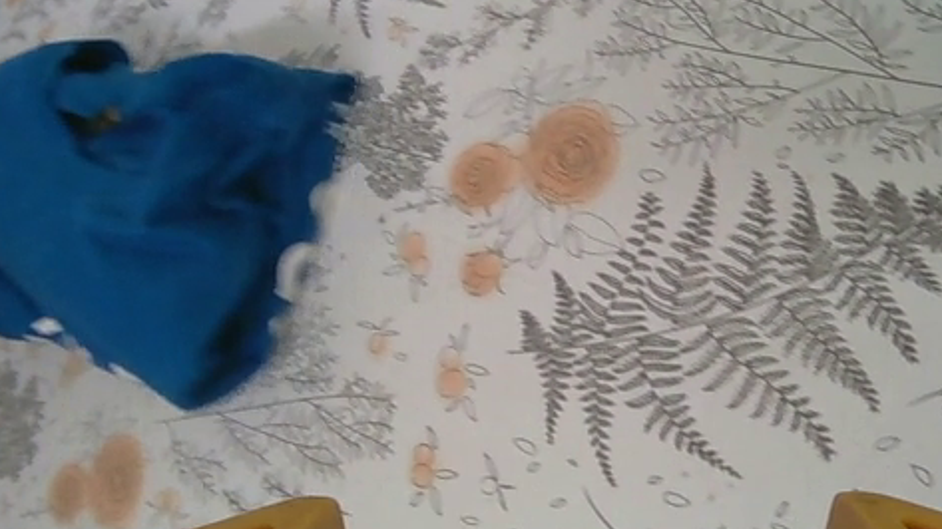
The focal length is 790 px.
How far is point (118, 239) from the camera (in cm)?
32.6
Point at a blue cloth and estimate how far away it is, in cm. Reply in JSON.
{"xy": [138, 231], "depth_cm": 31.9}
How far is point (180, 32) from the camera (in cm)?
43.9
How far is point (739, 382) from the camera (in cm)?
24.9
